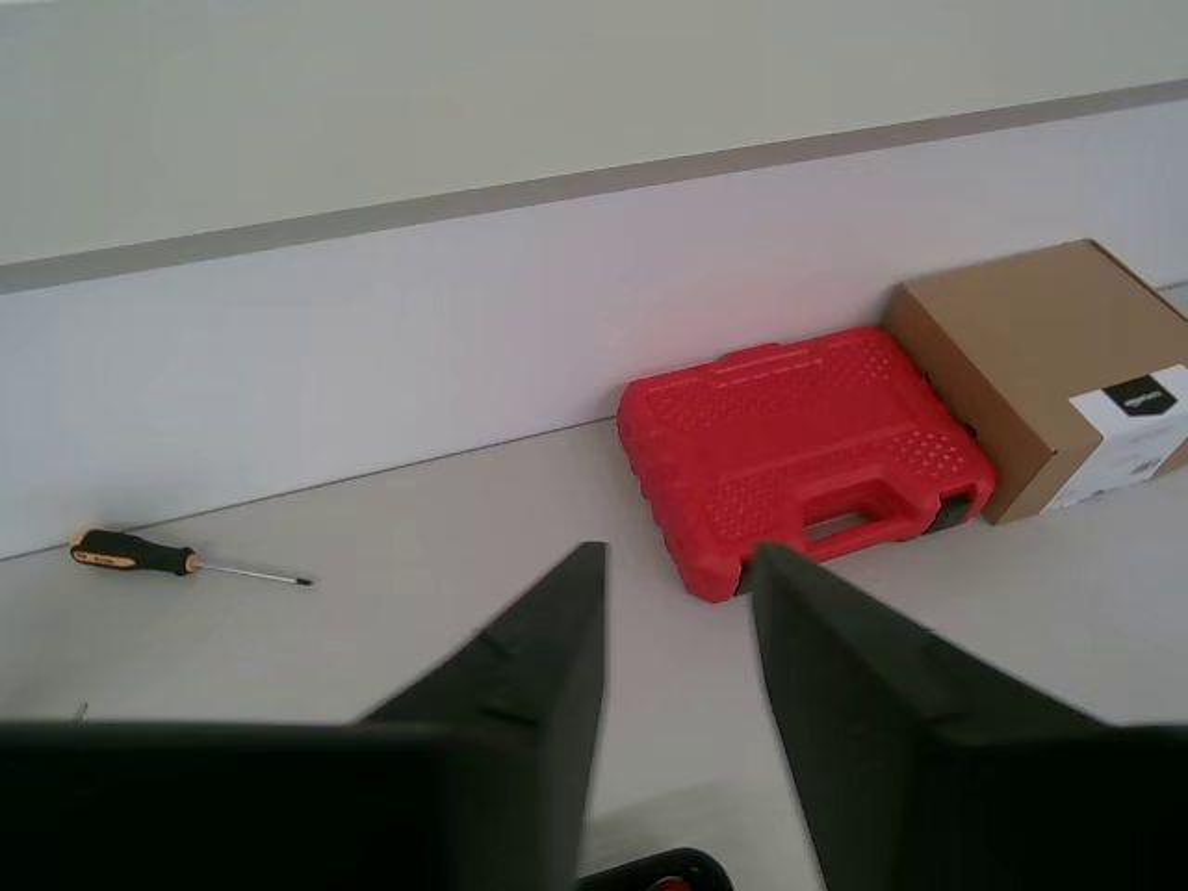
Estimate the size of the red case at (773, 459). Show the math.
Physical size ~ 26.9 cm
Opposite edges: (649, 500), (942, 404)
Size in pixels = sqrt((942 - 649)**2 + (500 - 404)**2) = 308 px
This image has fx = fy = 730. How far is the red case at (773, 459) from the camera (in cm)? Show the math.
Depth = focal length * physical size / size in pixels = 730 * 26.9 / 308 = 63.8 cm
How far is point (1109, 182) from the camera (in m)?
0.656
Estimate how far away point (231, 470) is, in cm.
58.9
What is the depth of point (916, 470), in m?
0.586
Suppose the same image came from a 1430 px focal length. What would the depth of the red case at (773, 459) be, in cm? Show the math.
Depth = focal length * physical size / size in pixels = 1430 * 26.9 / 308 = 124.9 cm
